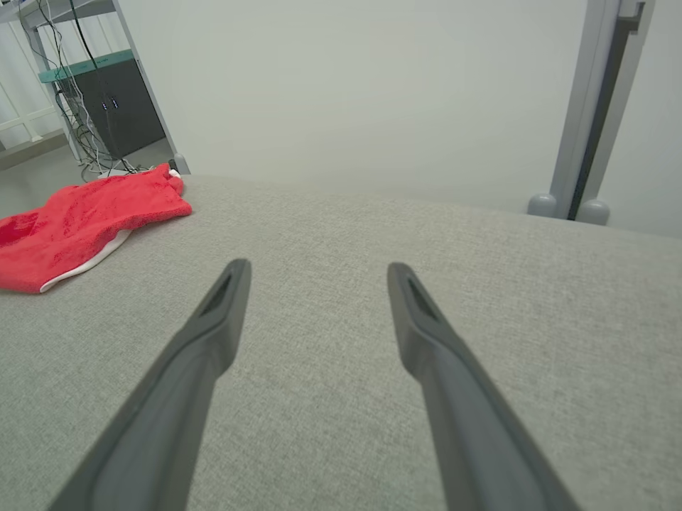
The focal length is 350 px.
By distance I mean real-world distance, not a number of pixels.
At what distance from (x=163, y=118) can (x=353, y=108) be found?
0.648 meters

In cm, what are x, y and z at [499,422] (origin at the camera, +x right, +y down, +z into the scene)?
(2.7, 2.9, 6.1)

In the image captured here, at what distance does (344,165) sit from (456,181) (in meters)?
0.238

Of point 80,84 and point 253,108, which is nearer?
point 253,108

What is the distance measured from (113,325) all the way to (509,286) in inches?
11.55

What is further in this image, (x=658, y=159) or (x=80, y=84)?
(x=80, y=84)

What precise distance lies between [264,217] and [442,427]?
1.095 ft

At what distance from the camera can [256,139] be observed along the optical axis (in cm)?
84.3

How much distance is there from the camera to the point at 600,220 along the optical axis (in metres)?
0.539

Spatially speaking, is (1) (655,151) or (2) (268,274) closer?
(2) (268,274)

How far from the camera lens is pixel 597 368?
0.185m

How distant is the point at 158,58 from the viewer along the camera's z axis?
0.858 meters

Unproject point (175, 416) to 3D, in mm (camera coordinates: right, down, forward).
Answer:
(-29, 29, 60)

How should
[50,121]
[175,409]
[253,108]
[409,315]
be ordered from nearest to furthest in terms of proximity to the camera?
1. [175,409]
2. [409,315]
3. [253,108]
4. [50,121]

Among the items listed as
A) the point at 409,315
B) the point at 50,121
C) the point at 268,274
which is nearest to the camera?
the point at 409,315

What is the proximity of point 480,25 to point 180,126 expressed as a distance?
2.697 feet

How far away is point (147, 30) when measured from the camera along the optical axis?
82.3 centimetres

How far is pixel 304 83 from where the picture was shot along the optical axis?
2.256 ft

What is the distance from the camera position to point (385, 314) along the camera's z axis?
23.3 centimetres

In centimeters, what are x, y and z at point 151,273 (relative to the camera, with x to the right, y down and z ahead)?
(-17.3, 1.6, 30.8)

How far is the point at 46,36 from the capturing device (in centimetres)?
166.3

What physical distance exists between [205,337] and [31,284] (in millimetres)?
348

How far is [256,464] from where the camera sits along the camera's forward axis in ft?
0.542
